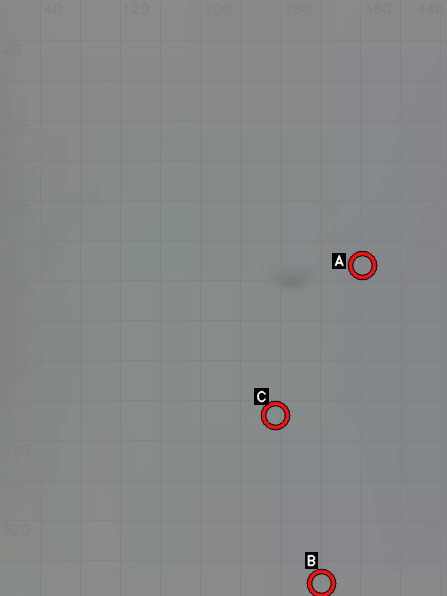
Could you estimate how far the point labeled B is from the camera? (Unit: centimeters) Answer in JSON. {"value_cm": 40.2}
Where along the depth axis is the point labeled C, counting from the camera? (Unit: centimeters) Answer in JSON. {"value_cm": 41.6}
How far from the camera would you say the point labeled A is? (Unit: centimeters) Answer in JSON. {"value_cm": 40.3}
